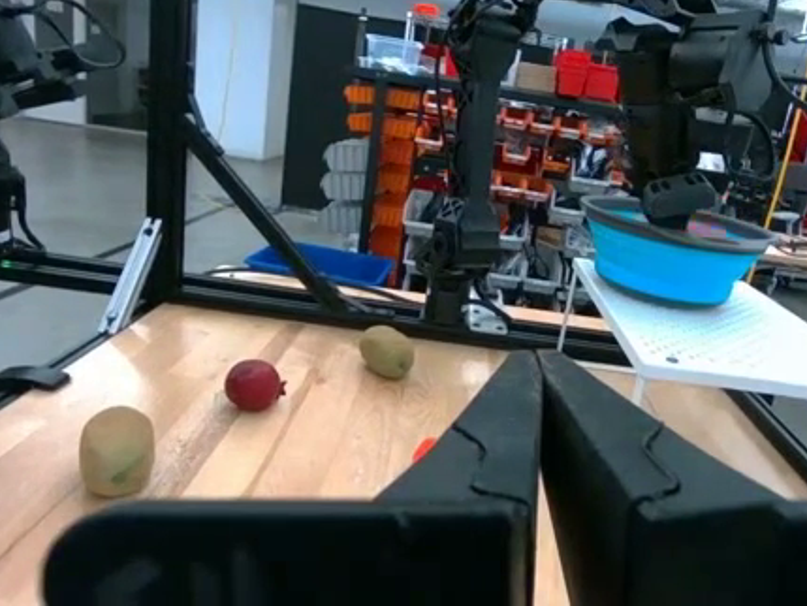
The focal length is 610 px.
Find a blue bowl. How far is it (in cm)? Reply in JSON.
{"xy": [672, 266], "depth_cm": 56.2}
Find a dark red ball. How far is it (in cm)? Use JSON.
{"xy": [254, 386], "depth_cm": 54.5}
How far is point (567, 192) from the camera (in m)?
2.314
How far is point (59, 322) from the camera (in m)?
2.482
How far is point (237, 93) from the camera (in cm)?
503.1
